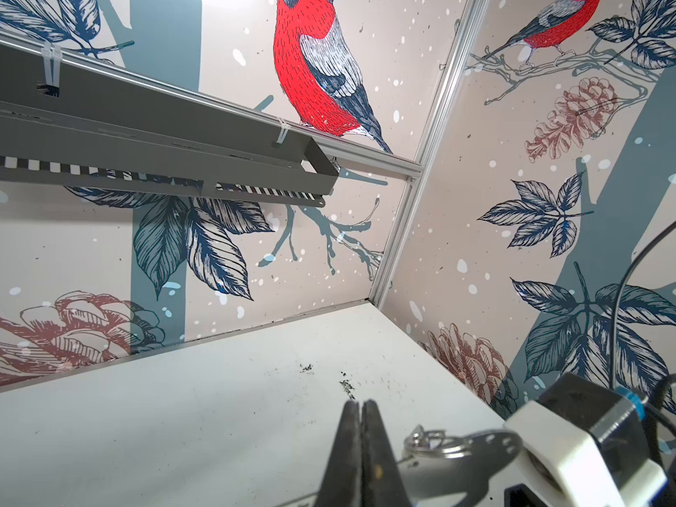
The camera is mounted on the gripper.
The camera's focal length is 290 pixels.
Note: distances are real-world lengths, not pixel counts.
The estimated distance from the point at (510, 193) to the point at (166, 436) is 30.5 in.
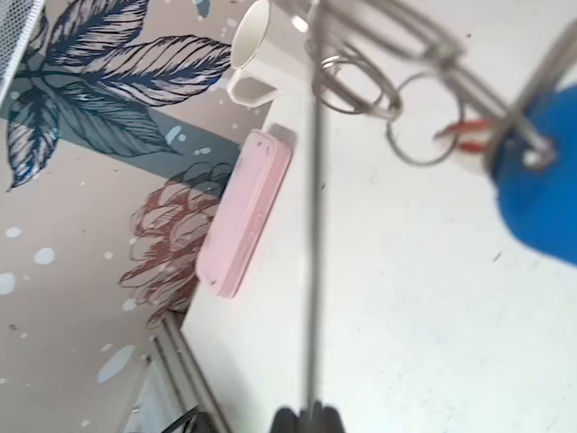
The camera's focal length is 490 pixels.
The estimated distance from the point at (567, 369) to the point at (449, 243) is 4.7 in.
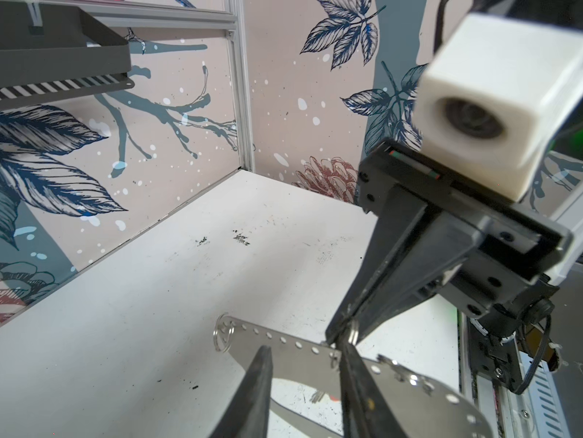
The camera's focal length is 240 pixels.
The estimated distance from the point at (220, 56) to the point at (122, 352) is 28.0 in.
